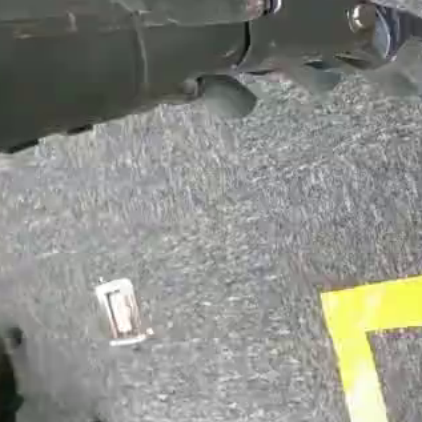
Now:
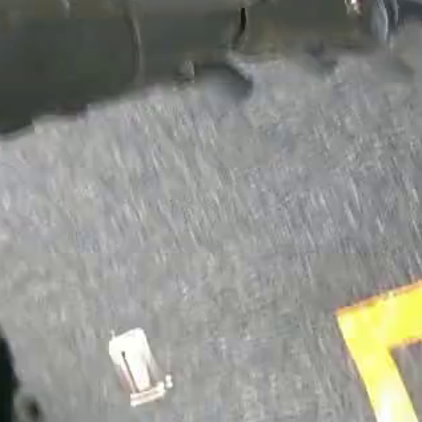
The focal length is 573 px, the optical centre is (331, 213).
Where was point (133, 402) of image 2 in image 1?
[113, 343]
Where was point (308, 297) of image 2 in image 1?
[294, 269]
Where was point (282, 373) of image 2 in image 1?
[260, 337]
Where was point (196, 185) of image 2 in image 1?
[198, 142]
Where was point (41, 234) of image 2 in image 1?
[40, 167]
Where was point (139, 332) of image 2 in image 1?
[126, 280]
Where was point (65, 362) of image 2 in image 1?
[51, 295]
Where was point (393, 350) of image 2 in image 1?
[370, 335]
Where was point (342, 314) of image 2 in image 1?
[326, 292]
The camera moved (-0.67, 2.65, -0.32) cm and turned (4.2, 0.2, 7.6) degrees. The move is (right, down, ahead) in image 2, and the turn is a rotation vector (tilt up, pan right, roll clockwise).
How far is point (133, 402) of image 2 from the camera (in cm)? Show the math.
In image 1: (113, 343)
Lens distortion: small
Without the rotation = (113, 343) rotated by (-4.2, -0.2, -7.6) degrees = (128, 417)
Shift in y = 417 - 402 = 15 px
Pixels from centre = 417 - 213 = 204 px
Depth = (focal length * move down - pixels from centre * move ahead) / shift = (573 * 2.65 - 204 * (-0.32)) / 15 = (1518.45 - (-65.28)) / 15 = 1583.73 / 15 = 105.6 cm
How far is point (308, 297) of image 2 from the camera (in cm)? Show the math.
In image 1: (294, 269)
Lens distortion: small
Without the rotation = (294, 269) rotated by (-4.2, -0.2, -7.6) degrees = (302, 316)
Shift in y = 316 - 297 = 19 px
Pixels from centre = 316 - 213 = 103 px
Depth = (focal length * move down - pixels from centre * move ahead) / shift = (573 * 2.65 - 103 * (-0.32)) / 19 = (1518.45 - (-32.96)) / 19 = 1551.41 / 19 = 81.7 cm
